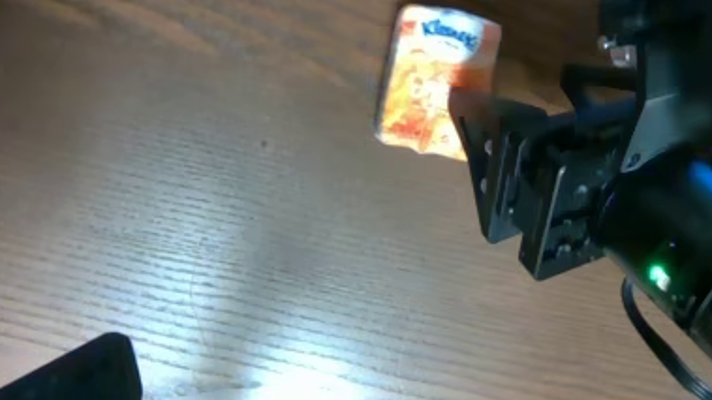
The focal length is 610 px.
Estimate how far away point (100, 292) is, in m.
0.330
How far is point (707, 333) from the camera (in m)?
0.206
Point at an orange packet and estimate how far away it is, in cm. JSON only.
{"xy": [444, 42], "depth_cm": 31.0}
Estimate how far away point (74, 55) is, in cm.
30.7
